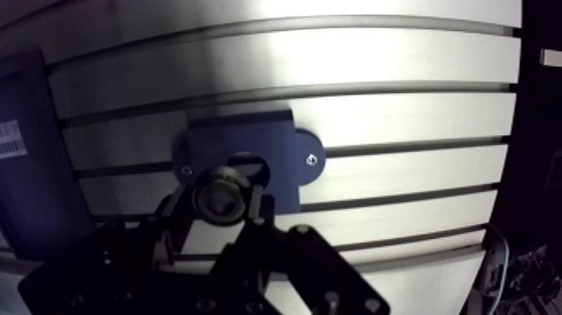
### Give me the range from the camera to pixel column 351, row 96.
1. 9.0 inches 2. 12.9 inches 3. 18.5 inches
1.

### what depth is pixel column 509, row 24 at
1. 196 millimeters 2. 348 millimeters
1.

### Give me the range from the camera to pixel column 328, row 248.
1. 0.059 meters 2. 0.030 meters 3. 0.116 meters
3.

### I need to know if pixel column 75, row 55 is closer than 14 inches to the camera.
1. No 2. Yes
2.

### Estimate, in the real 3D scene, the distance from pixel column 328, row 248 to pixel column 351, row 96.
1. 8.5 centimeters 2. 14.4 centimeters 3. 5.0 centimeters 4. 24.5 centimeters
2.

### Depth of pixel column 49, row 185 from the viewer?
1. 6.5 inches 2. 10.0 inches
2.

